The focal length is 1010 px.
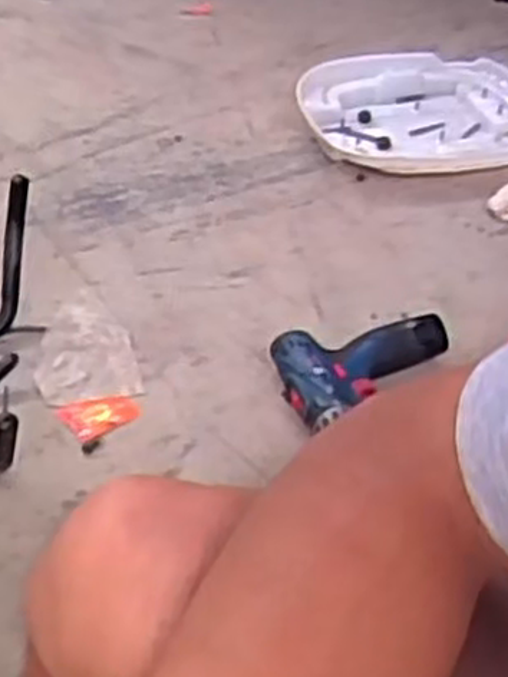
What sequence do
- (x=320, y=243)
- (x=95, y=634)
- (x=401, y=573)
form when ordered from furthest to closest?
(x=320, y=243)
(x=95, y=634)
(x=401, y=573)

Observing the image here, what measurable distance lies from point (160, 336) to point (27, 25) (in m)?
0.696

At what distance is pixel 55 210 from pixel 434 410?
0.939 metres

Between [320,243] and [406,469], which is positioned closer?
[406,469]

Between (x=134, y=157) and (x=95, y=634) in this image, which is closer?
(x=95, y=634)

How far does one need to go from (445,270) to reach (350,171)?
0.212 metres

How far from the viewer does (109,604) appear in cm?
34.9

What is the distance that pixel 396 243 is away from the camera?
3.976 feet

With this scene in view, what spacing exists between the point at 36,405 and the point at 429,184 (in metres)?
0.597

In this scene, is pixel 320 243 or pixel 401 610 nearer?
pixel 401 610

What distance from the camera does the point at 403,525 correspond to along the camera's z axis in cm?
30.1

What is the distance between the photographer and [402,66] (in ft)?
4.774

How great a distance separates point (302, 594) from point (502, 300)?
0.918m

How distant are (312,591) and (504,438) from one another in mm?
73

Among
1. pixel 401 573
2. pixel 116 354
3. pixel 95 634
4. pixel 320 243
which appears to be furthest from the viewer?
pixel 320 243

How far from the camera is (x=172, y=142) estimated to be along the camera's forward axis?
4.374ft

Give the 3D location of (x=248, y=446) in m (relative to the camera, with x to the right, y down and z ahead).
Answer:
(-0.004, 0.106, 0.984)

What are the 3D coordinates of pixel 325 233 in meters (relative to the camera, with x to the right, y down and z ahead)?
(0.085, -0.125, 1.207)

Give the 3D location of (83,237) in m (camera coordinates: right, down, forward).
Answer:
(-0.195, -0.116, 1.175)

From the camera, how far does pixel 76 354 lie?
40.54 inches

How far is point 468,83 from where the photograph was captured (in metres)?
1.449

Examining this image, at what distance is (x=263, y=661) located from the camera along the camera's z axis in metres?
0.282

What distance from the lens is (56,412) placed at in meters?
0.965
